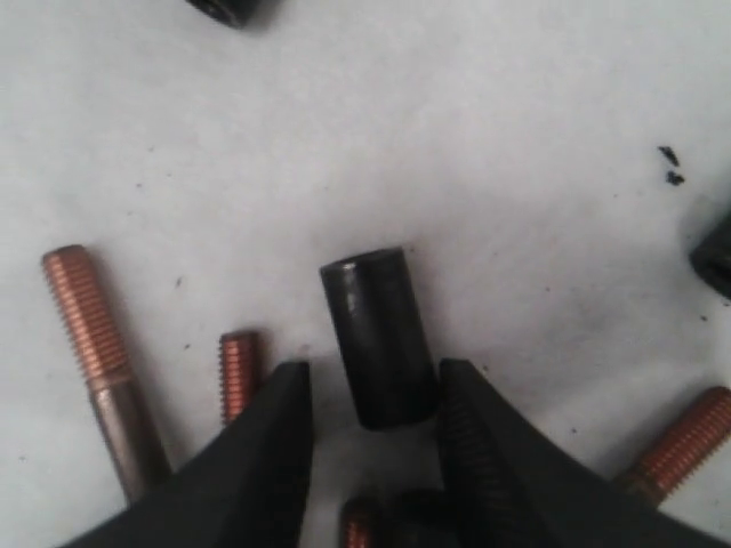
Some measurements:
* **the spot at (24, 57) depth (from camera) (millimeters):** 113
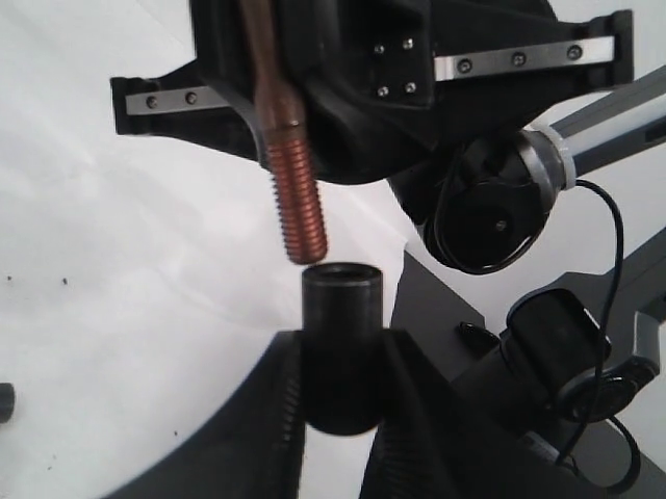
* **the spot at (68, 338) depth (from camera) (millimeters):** 282
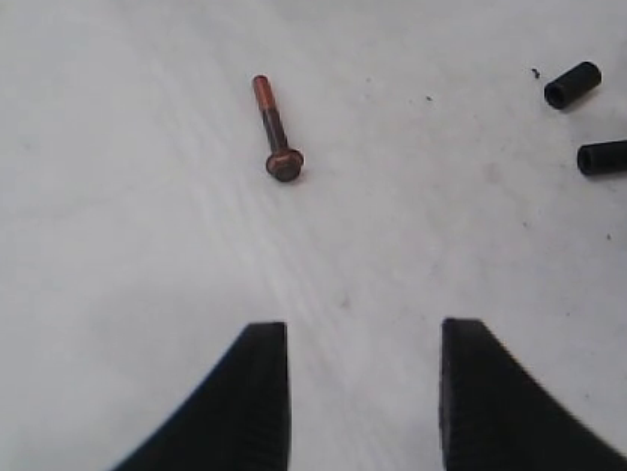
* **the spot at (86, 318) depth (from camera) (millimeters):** 341
